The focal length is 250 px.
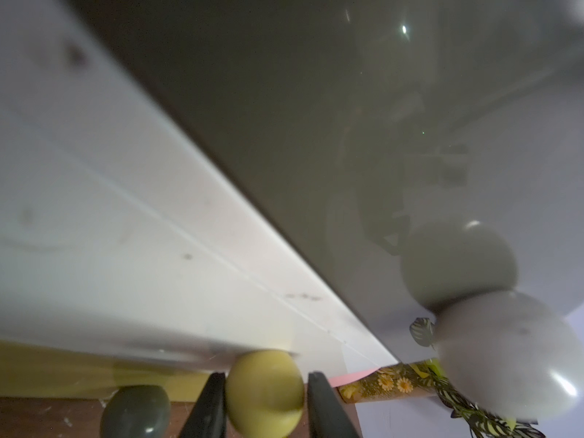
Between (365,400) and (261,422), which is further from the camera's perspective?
(365,400)

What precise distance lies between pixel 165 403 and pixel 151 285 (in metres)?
0.10

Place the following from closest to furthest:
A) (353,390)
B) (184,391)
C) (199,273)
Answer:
1. (199,273)
2. (184,391)
3. (353,390)

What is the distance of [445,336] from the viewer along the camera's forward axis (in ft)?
0.21

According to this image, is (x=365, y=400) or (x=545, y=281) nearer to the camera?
(x=545, y=281)

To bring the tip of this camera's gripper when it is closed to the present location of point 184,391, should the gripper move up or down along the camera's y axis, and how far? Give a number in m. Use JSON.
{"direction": "down", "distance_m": 0.036}

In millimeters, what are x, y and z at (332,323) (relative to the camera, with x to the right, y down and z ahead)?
(12, 29, 72)

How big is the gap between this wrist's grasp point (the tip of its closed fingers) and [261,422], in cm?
1.8

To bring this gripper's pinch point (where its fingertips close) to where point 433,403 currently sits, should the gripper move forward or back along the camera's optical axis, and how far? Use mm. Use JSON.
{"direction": "forward", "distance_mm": 404}

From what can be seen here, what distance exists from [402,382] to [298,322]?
1.556 ft

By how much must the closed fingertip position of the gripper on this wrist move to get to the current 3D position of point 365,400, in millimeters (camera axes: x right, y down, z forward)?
(144, 267, 365)

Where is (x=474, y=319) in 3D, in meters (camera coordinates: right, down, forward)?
(0.043, 0.023, 0.060)

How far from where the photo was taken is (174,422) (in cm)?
15.1

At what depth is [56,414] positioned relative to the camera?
0.10m

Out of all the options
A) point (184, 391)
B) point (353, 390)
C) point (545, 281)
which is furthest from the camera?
point (353, 390)

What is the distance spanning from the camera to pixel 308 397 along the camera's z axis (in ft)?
0.26

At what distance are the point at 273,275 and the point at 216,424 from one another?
5.6cm

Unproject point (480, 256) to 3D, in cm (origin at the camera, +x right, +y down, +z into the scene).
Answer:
(3.7, 0.7, 5.2)

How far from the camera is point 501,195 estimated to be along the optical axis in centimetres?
4.3

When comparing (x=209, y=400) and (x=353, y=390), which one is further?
(x=353, y=390)

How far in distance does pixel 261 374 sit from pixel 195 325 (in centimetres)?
3.3

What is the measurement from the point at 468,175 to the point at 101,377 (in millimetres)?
131

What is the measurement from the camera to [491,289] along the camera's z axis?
64 mm

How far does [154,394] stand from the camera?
105 millimetres

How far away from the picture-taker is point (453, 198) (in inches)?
1.67

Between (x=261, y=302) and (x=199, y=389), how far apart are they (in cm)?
11.5

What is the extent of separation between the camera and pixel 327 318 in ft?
0.22
